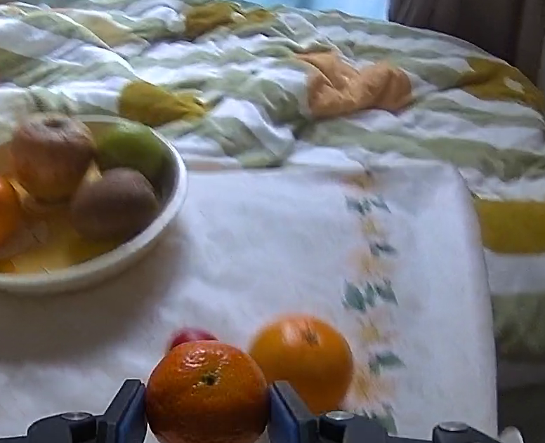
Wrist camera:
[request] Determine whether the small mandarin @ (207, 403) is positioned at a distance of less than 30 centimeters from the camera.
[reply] yes
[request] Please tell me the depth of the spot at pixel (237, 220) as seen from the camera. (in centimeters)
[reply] 39.3
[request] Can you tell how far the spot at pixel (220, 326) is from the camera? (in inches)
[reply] 12.5
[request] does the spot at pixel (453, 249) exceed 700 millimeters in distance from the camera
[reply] no
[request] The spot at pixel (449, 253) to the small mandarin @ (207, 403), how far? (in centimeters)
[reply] 28.9
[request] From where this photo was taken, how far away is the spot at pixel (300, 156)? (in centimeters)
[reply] 79.6
